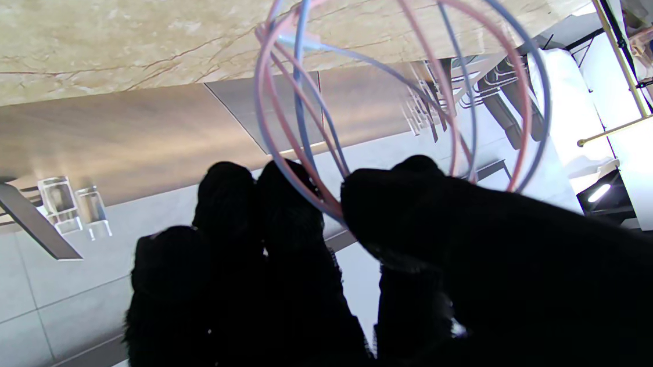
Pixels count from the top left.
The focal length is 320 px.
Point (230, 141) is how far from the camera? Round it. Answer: 49 centimeters
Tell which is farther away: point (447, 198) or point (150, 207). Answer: point (150, 207)
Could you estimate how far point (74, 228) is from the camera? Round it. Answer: 36 centimeters
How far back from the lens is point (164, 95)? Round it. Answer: 43 centimeters
